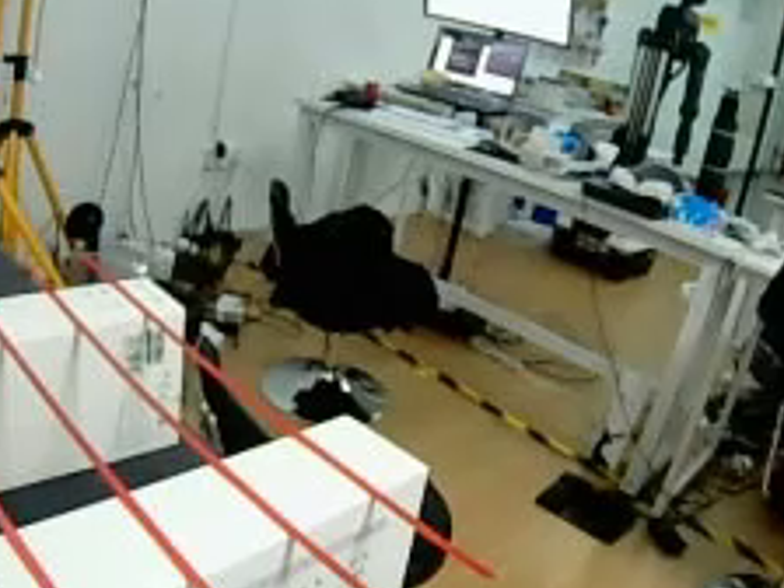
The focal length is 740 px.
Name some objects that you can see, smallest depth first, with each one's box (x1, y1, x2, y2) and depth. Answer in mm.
1. white desk: [294, 102, 784, 497], 1901 mm
2. black office chair: [262, 178, 438, 424], 1959 mm

